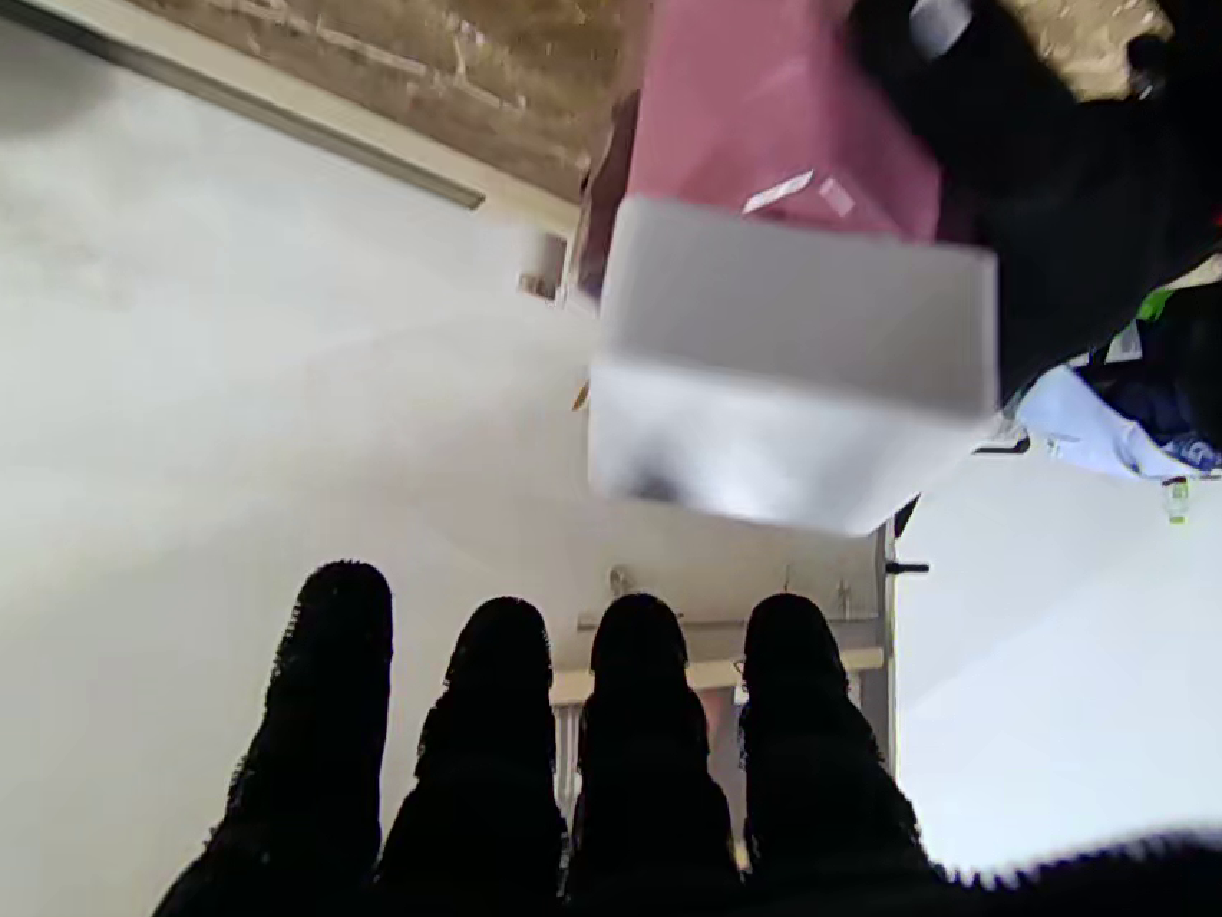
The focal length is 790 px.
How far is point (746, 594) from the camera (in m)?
0.931
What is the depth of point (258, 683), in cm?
56.3
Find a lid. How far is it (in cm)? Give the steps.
Location: (792, 350)
Edge pixels: (600, 343), (998, 407)
Size in the image = √((998 − 600)² + (407 − 343)²) = 403 px
Real size ≈ 5.5 cm
Distance = focal length × real size ÷ size in the image = 790 × 5.5 ÷ 403 = 10.8 cm
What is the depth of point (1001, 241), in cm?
14.2
